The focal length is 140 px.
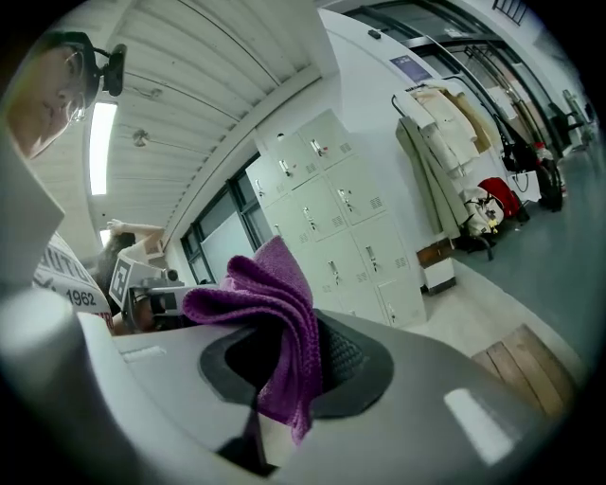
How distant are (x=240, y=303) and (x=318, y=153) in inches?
45.82

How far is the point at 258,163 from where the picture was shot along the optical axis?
1.190 metres

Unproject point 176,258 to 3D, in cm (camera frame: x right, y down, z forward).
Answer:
(-325.3, 47.2, 306.0)

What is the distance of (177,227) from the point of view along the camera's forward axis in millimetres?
2843

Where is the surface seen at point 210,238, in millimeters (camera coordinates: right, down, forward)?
(-1977, -43, 2855)

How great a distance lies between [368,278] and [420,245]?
2.403 feet

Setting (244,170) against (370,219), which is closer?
(370,219)

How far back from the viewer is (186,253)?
3309 mm

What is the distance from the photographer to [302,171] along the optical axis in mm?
1059

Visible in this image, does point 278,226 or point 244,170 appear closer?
point 278,226

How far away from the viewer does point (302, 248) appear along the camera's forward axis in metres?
1.143

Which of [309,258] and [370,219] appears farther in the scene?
[309,258]

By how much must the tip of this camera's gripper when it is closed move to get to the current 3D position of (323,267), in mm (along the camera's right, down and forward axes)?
(185, 162, 994)

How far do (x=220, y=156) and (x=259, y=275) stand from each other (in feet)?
8.569

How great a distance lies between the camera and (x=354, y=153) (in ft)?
2.957

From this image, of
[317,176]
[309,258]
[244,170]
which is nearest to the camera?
[317,176]

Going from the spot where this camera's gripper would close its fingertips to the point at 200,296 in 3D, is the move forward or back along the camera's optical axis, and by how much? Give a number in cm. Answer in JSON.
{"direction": "back", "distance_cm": 3.5}

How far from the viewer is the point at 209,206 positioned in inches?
108.72

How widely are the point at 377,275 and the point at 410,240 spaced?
24.52 inches

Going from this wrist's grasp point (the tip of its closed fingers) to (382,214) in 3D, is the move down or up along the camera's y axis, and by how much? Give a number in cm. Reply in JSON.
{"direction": "up", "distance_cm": 22.9}

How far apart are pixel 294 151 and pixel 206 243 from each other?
2937 mm

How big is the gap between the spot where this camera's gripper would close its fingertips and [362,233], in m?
0.968

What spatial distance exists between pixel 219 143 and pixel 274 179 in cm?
163.2

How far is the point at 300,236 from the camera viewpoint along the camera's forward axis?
113.5 centimetres

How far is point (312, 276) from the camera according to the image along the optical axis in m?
1.143

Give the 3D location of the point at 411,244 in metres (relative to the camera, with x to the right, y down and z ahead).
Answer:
(1.087, 0.046, 1.201)

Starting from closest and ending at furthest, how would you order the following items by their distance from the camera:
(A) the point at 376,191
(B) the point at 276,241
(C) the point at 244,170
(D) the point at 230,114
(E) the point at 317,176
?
(B) the point at 276,241, (A) the point at 376,191, (E) the point at 317,176, (D) the point at 230,114, (C) the point at 244,170
